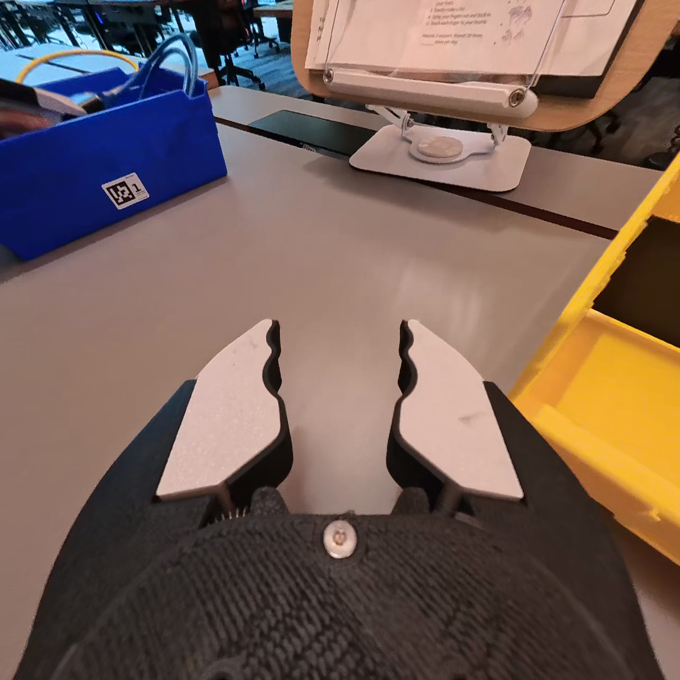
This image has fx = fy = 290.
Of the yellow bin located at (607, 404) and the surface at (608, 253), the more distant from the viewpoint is the yellow bin located at (607, 404).
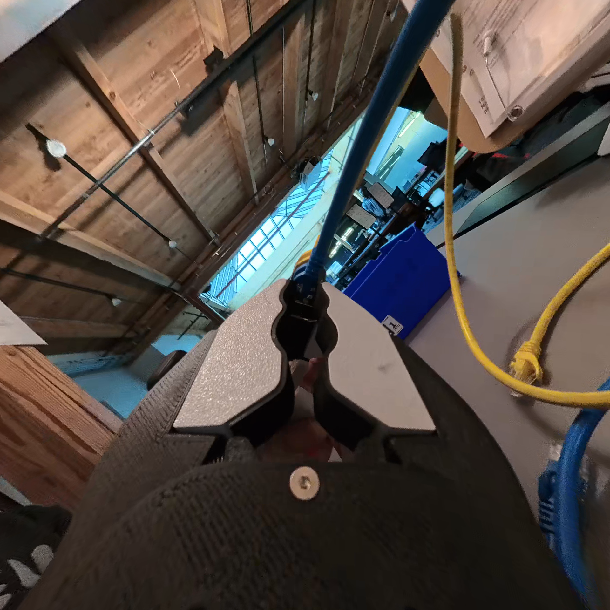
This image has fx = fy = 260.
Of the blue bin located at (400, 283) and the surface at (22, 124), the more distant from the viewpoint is the surface at (22, 124).
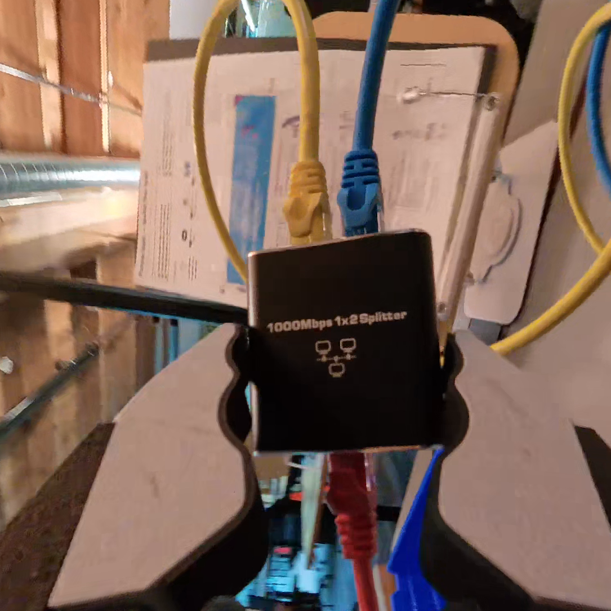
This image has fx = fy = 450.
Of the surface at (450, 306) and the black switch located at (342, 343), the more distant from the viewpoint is the surface at (450, 306).
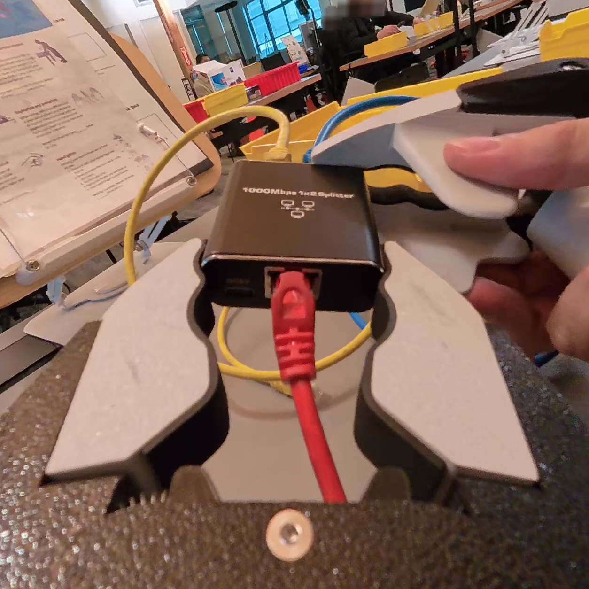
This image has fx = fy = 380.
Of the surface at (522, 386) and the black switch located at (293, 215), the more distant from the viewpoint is the black switch located at (293, 215).
